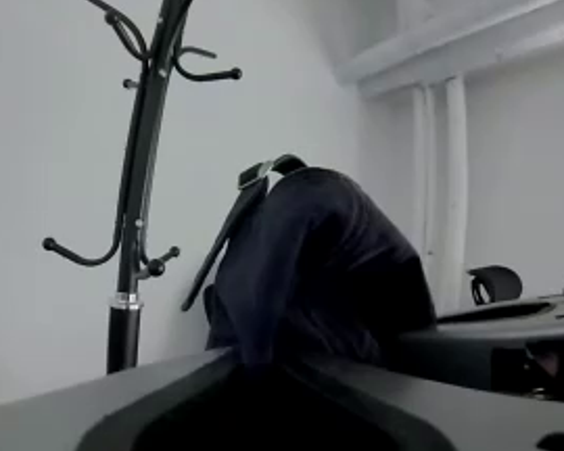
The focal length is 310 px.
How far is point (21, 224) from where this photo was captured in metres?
0.80

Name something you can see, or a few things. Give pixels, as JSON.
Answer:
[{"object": "strap", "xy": [255, 174]}]

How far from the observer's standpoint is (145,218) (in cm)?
45.2

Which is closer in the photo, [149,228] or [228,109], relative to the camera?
[149,228]

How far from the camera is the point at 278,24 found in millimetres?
1368

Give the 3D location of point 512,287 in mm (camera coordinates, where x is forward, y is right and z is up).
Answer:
(1034, 846, -239)

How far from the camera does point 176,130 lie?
1.10m

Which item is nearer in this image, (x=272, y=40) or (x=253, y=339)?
(x=253, y=339)

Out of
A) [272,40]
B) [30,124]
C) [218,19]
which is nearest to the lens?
[30,124]

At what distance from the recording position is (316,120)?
59.56 inches

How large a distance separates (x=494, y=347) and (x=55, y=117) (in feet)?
3.85

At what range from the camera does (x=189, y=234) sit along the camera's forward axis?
1.14 meters

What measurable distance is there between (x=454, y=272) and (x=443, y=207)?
0.31m

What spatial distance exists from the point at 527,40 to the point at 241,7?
1283 mm

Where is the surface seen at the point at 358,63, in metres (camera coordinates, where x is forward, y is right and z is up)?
(1.538, 0.420, 0.856)

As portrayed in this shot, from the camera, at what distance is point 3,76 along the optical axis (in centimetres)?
72.8

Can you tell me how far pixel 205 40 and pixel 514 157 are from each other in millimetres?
1511

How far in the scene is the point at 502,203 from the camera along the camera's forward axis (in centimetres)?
133.7
